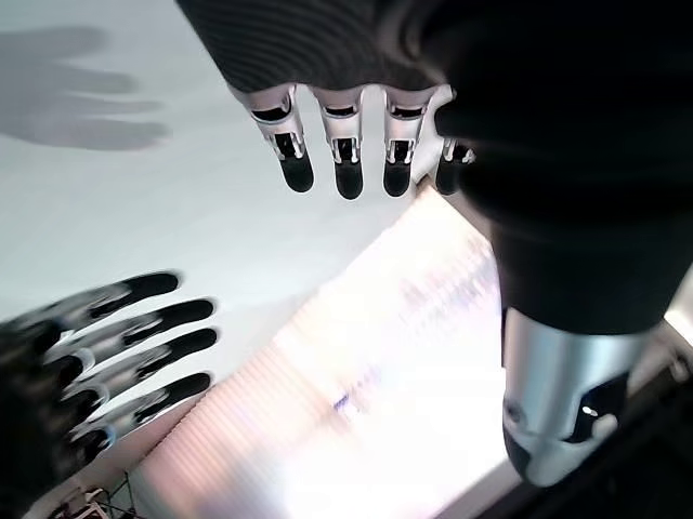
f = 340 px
Query: What depth would a depth sensor at the camera report for the spot at pixel (212, 125)? (Unit: cm)
Result: Around 33.4cm.
Query: What depth would a depth sensor at the camera report for the spot at pixel (64, 132)? (Unit: cm)
Result: Around 24.8cm.
Query: What depth would a depth sensor at the camera report for the spot at pixel (133, 47)? (Unit: cm)
Result: Around 23.5cm.
Query: What depth would a depth sensor at the camera report for the spot at pixel (269, 72)? (Unit: cm)
Result: Around 8.7cm.
Query: What depth would a depth sensor at the camera report for the spot at pixel (414, 43)? (Unit: cm)
Result: Around 6.8cm.
Query: What depth would a depth sensor at the camera report for the spot at pixel (532, 315)? (Unit: cm)
Result: Around 8.5cm.
